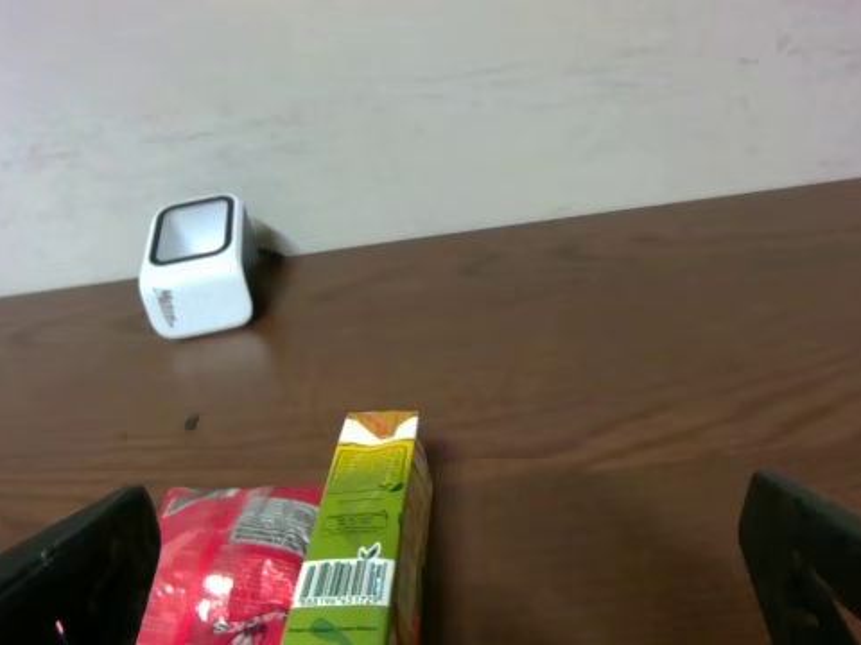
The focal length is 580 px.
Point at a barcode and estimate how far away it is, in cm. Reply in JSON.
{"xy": [341, 583], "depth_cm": 21.5}
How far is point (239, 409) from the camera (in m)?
0.413
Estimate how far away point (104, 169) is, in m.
0.585
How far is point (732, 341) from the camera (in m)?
0.392
